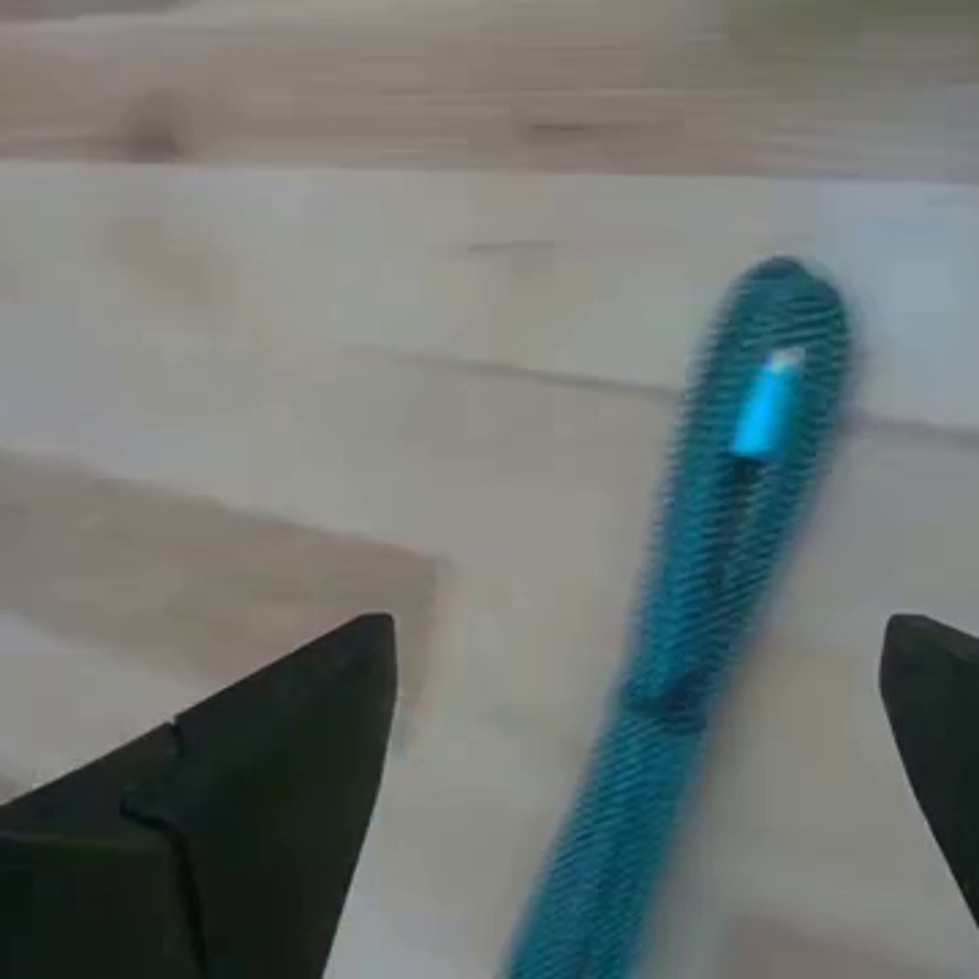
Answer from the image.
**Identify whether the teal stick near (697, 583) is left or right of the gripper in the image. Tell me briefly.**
Pretty sure it's right.

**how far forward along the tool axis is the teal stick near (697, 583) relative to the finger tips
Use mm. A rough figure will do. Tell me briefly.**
Estimated 59mm.

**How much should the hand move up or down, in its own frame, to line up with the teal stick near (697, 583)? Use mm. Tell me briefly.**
You'd move 21mm down.

